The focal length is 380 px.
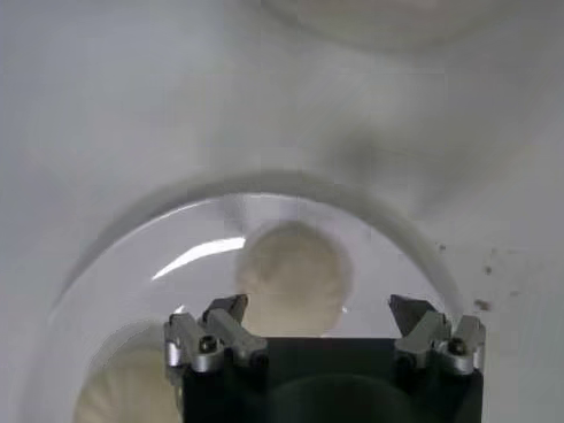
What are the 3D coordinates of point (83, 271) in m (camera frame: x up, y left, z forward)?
(-0.041, 0.136, 0.264)

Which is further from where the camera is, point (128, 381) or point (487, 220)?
point (487, 220)

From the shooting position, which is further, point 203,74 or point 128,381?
point 203,74

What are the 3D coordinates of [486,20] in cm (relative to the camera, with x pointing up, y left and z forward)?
(16.7, -17.8, 31.7)

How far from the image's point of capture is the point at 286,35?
0.308 m

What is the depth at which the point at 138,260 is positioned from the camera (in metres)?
0.273

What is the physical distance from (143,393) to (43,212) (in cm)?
15.4

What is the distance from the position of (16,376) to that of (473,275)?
1.175 feet

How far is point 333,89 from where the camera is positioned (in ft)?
1.005

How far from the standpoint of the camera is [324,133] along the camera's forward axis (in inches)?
11.95

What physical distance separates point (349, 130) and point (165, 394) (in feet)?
0.800

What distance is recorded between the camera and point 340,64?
0.308m

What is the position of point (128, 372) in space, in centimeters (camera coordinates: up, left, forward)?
(-11.7, 11.2, 27.7)

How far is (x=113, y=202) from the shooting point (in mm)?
293

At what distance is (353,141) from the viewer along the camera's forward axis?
30.4 cm

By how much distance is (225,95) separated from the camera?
0.303m

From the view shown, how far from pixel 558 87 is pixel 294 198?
258mm

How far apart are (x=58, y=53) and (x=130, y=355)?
0.237 m

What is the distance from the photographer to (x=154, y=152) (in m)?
0.297

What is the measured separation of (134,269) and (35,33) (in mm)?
200
